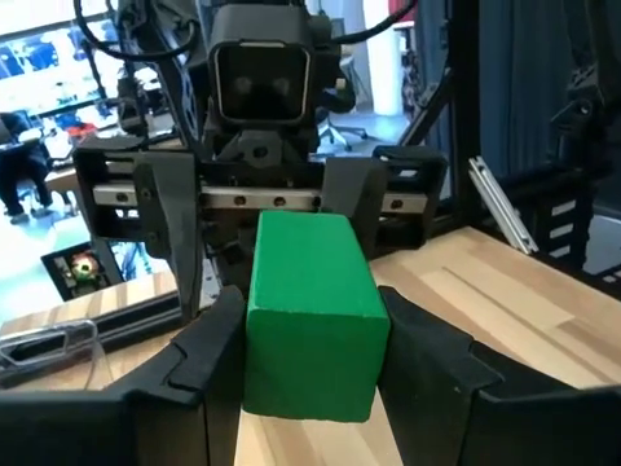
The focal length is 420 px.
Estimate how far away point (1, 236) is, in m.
3.697
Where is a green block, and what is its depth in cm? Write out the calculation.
Location: (318, 321)
Edge pixels: (249, 313), (389, 320)
Apparent span = √((389 − 249)² + (320 − 313)²) = 140 px
Actual span ≈ 2.9 cm
Depth = focal length × actual span / apparent span = 420 × 2.9 / 140 = 8.7 cm
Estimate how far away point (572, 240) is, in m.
0.699
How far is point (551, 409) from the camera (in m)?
0.045
